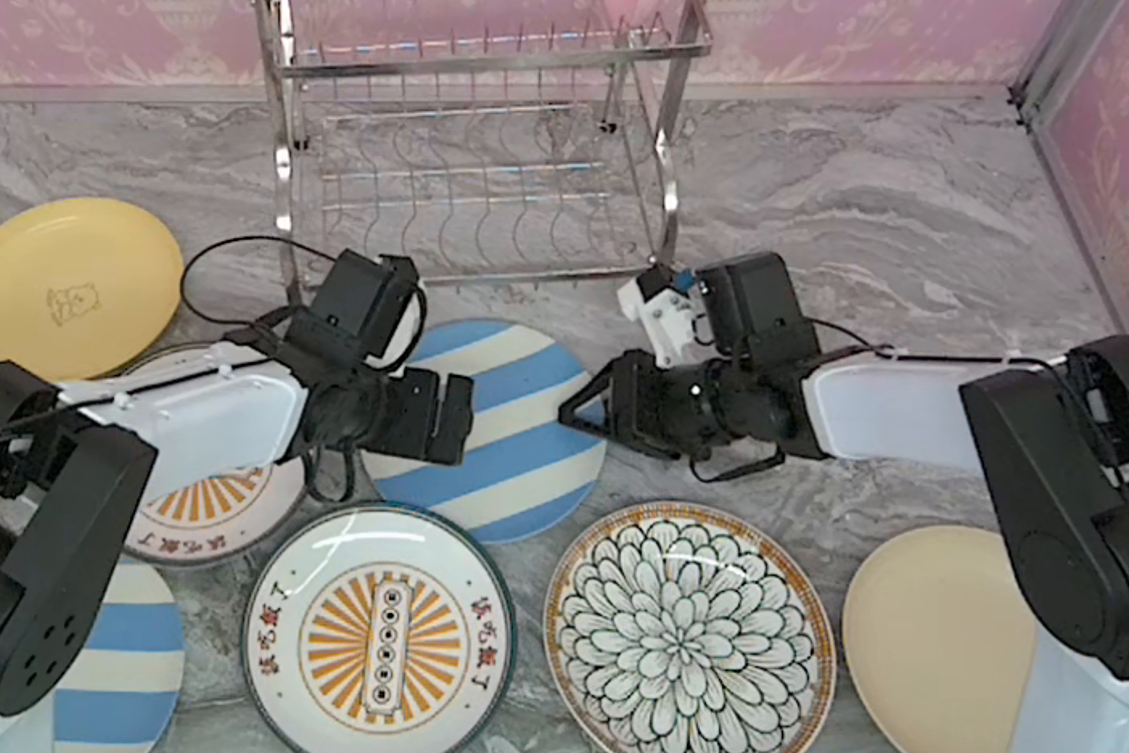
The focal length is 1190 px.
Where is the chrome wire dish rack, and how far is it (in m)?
(451, 102), 1.239 m
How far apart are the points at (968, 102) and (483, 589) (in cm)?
74.8
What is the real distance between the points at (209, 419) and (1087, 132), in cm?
99.2
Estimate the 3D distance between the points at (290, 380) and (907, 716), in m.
0.506
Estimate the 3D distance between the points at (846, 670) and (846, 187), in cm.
48.9
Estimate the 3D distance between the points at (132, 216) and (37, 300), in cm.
11.3
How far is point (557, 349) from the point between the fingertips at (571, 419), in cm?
6.9
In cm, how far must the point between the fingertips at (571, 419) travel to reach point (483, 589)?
16.4
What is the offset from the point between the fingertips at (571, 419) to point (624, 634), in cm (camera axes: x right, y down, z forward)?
2.4, 13.9, -10.6
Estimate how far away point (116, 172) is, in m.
1.178
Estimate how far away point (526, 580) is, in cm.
91.0
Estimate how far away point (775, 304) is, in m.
0.823
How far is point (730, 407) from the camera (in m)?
0.852
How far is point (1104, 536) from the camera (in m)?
0.514
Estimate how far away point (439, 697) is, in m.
0.850
